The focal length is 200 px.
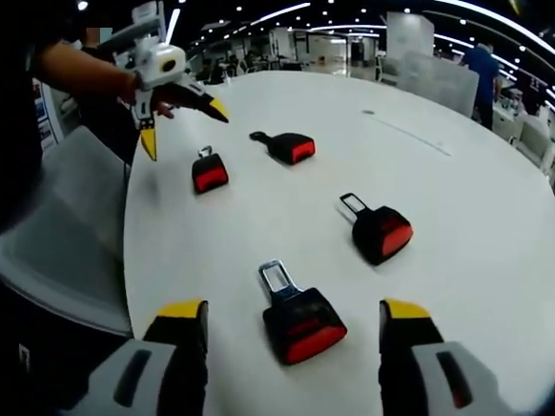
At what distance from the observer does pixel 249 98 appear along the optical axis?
675 millimetres

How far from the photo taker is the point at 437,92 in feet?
2.06

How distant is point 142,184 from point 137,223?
118mm

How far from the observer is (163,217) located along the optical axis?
24.8 centimetres

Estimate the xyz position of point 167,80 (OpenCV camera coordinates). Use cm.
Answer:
(-17.7, -20.3, 23.6)

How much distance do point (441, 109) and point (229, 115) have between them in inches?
33.28

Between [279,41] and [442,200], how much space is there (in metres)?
6.85

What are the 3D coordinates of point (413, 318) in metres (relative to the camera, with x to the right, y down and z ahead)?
(0.065, 0.053, 0.069)

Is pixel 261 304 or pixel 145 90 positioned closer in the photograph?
pixel 261 304

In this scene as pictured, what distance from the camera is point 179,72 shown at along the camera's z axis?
0.783 ft

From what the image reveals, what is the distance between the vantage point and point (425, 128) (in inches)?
15.13

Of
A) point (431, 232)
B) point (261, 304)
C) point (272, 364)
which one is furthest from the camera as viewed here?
point (431, 232)

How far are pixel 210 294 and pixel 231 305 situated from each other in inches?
0.94

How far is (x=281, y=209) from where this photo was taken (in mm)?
229

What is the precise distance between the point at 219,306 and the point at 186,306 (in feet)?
0.23

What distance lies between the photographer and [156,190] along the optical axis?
299 mm

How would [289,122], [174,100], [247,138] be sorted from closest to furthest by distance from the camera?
1. [174,100]
2. [247,138]
3. [289,122]

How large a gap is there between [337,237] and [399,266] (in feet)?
0.23

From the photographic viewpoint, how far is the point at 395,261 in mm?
161

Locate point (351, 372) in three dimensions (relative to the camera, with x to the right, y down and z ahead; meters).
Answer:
(0.052, 0.119, 0.101)

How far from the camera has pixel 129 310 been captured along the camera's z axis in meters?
0.15

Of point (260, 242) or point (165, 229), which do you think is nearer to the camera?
point (260, 242)

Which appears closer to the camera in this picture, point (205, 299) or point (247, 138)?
point (205, 299)
